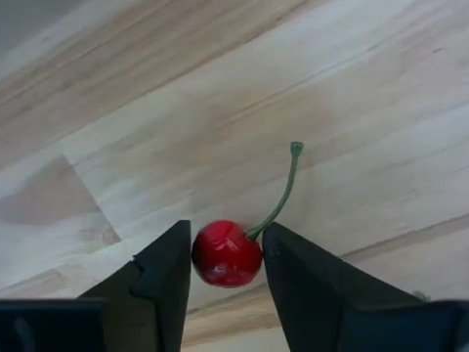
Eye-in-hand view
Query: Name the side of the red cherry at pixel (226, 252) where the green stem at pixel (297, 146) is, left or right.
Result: Right.
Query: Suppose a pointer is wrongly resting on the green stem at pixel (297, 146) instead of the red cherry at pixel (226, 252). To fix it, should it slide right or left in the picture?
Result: Left.
